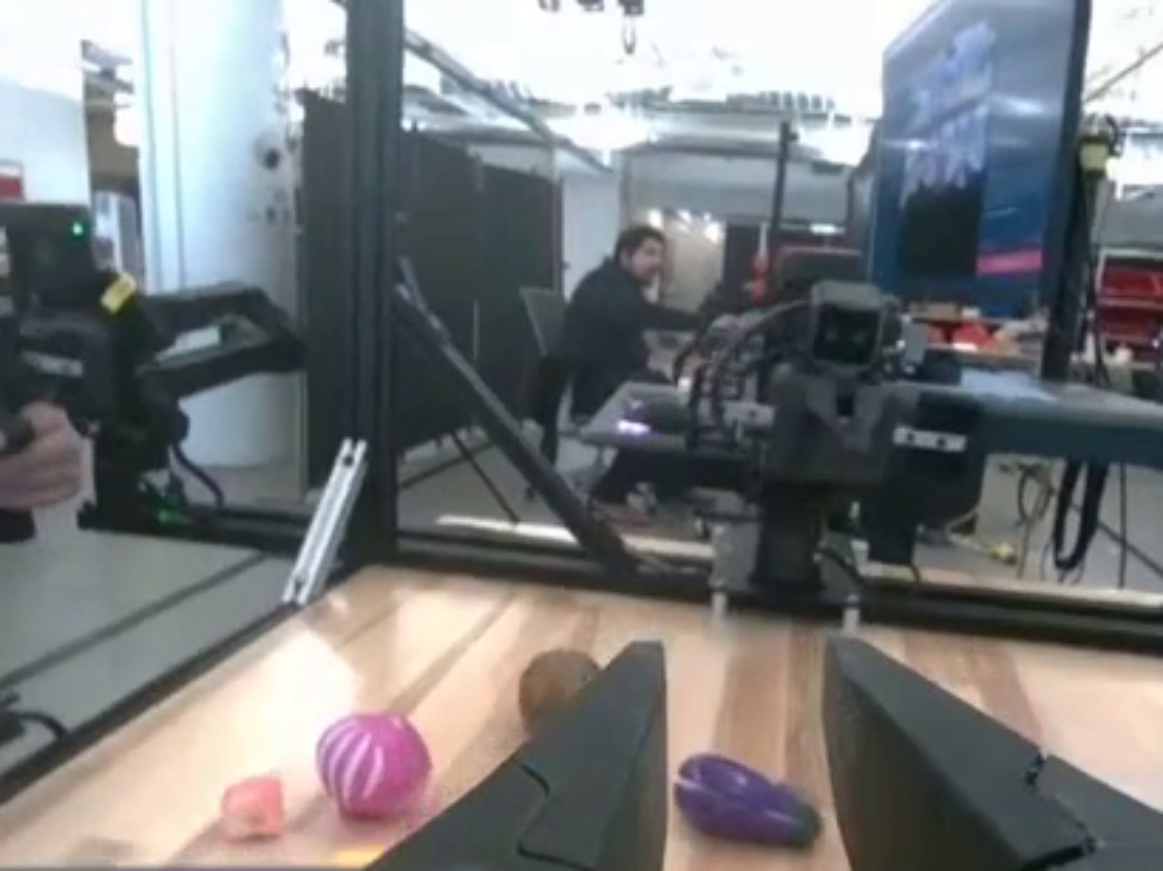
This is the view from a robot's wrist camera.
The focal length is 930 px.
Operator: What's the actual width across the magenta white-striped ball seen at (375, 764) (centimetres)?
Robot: Around 5.0 cm.
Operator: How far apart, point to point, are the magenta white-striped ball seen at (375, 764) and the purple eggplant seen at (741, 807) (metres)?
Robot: Around 0.171 m.
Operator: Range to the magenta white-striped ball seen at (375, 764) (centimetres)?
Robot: Around 41.9 cm.
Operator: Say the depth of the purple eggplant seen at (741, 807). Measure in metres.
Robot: Around 0.437 m.
